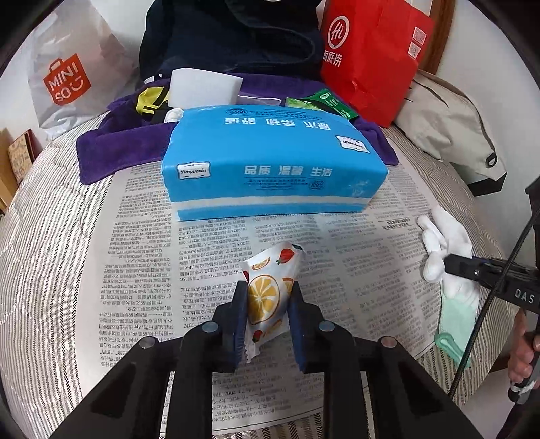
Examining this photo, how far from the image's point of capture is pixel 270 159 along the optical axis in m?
0.12

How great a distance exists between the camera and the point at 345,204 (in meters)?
0.16

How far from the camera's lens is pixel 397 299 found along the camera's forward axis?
13.0 centimetres

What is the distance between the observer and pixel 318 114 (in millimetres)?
154

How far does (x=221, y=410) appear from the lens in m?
0.08

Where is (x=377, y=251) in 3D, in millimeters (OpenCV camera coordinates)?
(92, 14, 154)

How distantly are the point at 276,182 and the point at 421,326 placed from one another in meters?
0.16

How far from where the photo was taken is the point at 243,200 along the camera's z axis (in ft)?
0.45

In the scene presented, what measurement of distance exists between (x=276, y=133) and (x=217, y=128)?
3.9cm

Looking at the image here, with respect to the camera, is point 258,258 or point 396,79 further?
point 396,79

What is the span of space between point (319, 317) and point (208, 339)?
0.05 metres

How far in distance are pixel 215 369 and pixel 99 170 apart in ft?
0.74

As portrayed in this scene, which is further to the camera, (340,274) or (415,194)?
(415,194)

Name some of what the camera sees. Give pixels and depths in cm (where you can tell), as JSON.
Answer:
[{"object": "blue tissue pack", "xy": [270, 165], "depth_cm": 11.6}, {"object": "white sponge block", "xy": [201, 87], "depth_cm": 18.0}, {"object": "purple towel", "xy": [115, 149], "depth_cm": 15.9}, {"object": "glove", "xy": [442, 243], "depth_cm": 14.8}, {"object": "red bag", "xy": [371, 57]}, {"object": "newspaper", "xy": [141, 257], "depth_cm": 12.8}]

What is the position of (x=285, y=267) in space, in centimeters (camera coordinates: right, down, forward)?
(1.0, 1.8, 10.9)

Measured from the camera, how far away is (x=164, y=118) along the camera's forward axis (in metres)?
0.21

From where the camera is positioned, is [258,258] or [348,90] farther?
[348,90]

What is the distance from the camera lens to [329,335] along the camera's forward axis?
0.239 feet
